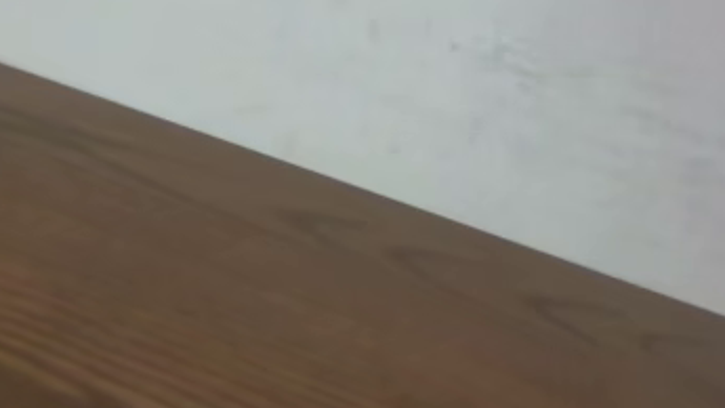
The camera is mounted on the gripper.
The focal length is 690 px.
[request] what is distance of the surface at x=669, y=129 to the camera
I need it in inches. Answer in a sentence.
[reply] Measured from the camera, the surface at x=669, y=129 is 23.5 inches away.
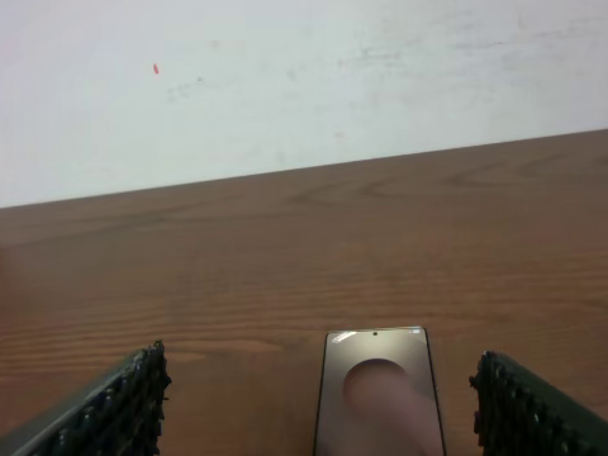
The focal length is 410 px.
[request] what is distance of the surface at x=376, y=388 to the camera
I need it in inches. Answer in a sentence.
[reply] Measured from the camera, the surface at x=376, y=388 is 11.0 inches away.
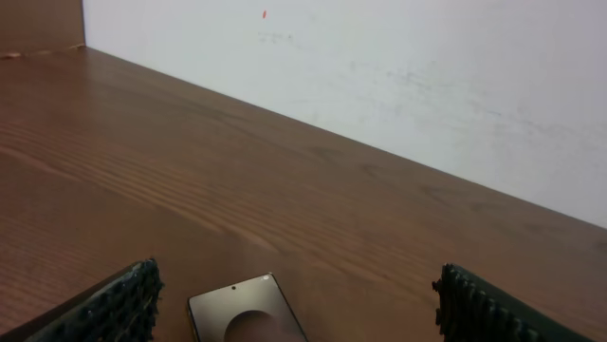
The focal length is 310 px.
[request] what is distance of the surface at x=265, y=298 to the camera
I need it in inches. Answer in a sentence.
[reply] Measured from the camera, the surface at x=265, y=298 is 10.1 inches away.
